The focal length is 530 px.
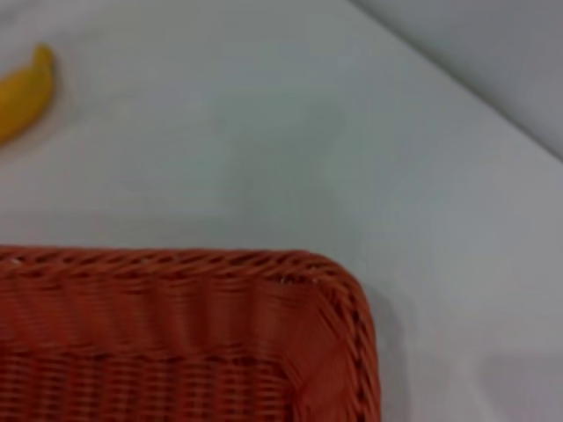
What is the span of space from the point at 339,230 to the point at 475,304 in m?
0.107

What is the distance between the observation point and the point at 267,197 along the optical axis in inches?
15.83

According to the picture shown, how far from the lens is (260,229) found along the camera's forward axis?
38.9 cm

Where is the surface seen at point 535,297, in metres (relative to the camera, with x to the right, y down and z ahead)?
(0.175, 0.060, 0.379)

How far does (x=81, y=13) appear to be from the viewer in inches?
19.48

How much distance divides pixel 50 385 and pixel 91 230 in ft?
0.362

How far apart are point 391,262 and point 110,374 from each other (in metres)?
0.201

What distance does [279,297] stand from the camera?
0.978 ft

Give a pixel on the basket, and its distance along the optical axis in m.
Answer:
[193,344], 0.328 m

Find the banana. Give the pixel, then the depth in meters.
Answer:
(22, 92), 0.425 meters

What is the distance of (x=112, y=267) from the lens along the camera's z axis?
28.3 cm

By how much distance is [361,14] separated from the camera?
1.633 ft

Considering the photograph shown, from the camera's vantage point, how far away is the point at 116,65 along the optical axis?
0.463 meters

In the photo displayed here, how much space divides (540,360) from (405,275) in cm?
10.2

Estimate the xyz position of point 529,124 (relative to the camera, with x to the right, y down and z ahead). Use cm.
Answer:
(19.9, -7.3, 44.3)

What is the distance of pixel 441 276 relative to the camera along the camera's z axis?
381 mm

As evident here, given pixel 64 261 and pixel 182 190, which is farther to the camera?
pixel 182 190

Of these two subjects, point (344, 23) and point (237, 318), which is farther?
point (344, 23)
